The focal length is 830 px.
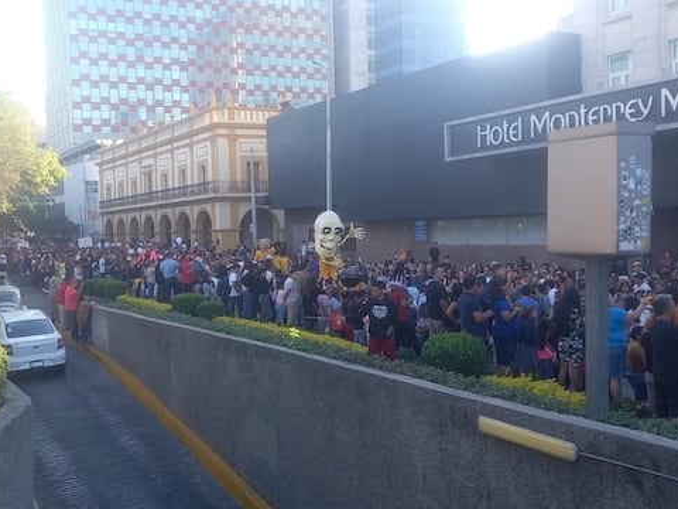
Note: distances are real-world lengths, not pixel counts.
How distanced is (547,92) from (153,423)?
628 inches

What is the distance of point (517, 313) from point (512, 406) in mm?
4913

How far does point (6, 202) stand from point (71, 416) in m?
23.5

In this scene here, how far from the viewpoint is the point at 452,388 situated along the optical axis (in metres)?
6.78

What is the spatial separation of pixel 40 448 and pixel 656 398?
7809 mm

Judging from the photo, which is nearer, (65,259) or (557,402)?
(557,402)

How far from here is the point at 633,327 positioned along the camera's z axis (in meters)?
9.94

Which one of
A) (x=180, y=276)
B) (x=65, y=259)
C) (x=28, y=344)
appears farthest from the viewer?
(x=65, y=259)

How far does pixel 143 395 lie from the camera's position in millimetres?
13928

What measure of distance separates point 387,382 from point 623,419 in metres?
2.26

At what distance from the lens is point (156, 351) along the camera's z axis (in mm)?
13597

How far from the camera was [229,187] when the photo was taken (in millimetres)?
49496

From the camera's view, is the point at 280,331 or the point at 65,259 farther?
the point at 65,259

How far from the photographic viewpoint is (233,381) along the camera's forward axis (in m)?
10.3

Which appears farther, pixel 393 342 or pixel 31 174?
pixel 31 174

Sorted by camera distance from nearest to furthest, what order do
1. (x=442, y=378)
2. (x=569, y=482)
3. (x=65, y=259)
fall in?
(x=569, y=482)
(x=442, y=378)
(x=65, y=259)

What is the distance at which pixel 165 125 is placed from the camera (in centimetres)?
5854

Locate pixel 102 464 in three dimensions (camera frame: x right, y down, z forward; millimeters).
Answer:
(-3078, 2731, 10555)

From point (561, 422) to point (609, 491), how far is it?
1.79ft

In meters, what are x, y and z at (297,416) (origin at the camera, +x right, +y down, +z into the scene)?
(-0.45, 1.73, 8.80)

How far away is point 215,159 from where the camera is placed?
4956 cm

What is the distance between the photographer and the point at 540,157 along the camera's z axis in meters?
22.6

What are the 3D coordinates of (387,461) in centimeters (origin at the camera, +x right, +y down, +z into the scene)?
(42, 180, 724)
